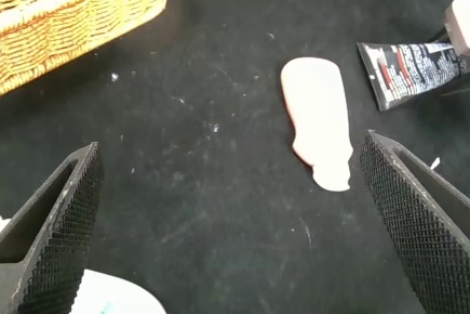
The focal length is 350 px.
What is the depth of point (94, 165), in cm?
11.0
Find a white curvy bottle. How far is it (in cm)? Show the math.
Position in the image: (310, 76)
Edges: (308, 58), (331, 190)
Span in pixels = √((331 - 308)² + (190 - 58)²) = 134 px
True span ≈ 11.6 cm
Depth = focal length × true span / span in pixels = 350 × 11.6 / 134 = 30.3 cm
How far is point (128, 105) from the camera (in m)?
0.269
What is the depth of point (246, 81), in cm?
30.7
